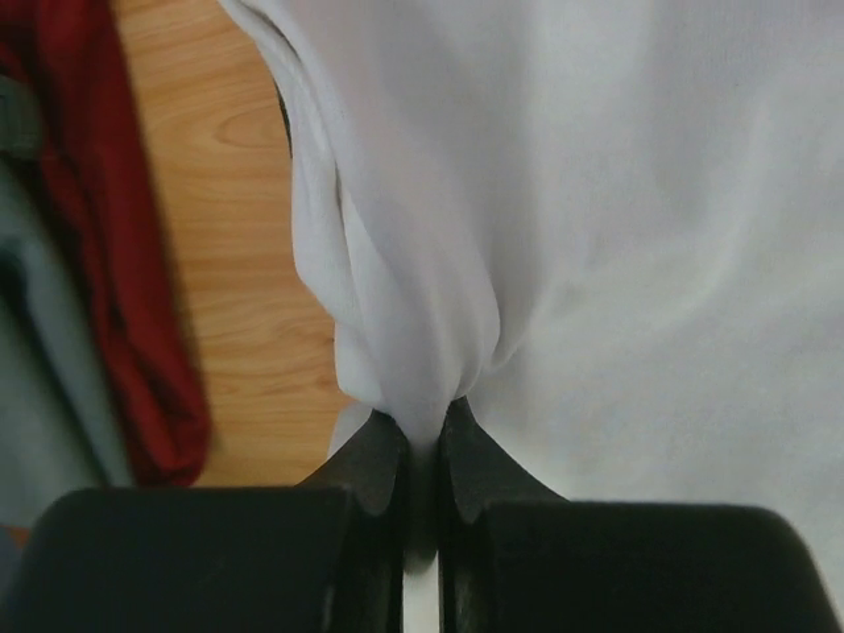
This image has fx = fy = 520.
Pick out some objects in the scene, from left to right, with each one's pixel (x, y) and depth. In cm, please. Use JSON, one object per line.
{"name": "gray-green cloth", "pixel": [60, 429], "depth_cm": 20.1}
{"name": "red cloth", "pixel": [95, 174], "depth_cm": 19.5}

